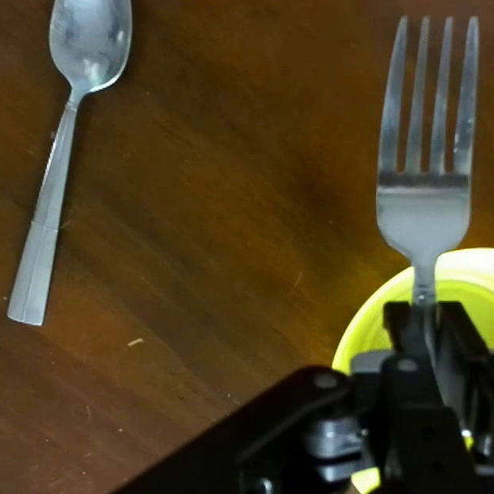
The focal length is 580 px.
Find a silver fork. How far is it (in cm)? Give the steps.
Position in the image: (423, 211)
Edge pixels: (379, 158), (472, 163)
Apparent size = √((472 − 379)² + (163 − 158)²) = 93 px
Physical size ≈ 2.8 cm
Distance from the camera = focal length × physical size ÷ apparent size = 580 × 2.8 ÷ 93 = 17.5 cm
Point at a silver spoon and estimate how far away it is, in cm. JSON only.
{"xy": [61, 160], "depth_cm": 25.1}
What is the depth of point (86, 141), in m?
0.254
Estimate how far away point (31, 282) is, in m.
0.258
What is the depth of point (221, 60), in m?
0.254
